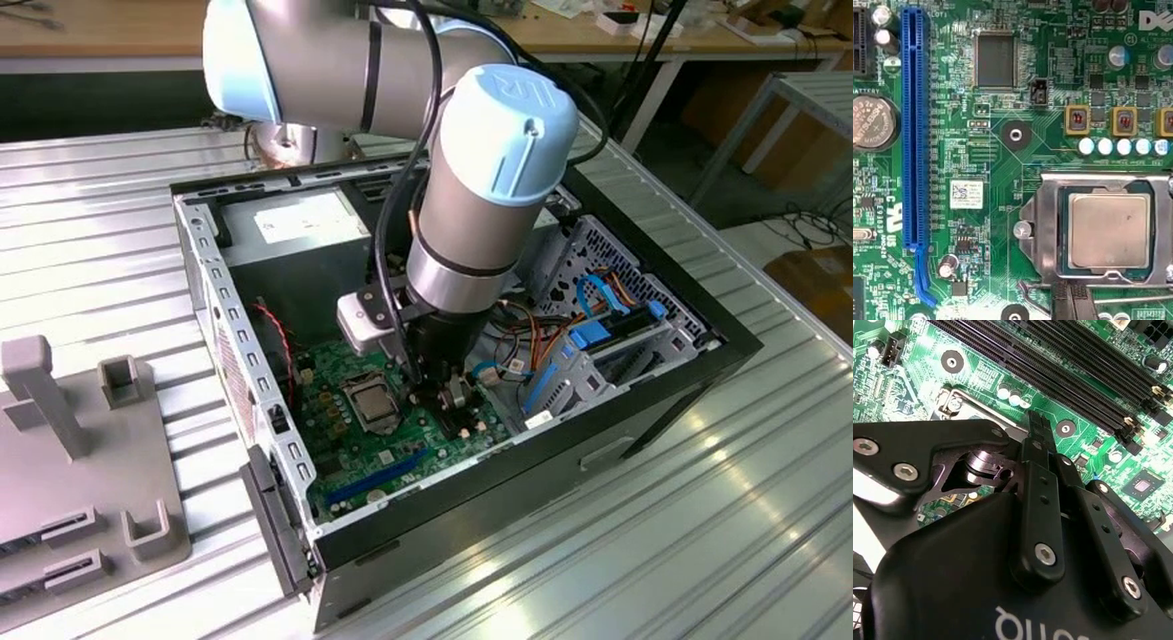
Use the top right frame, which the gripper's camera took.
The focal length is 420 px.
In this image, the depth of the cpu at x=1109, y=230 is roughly 6 inches.
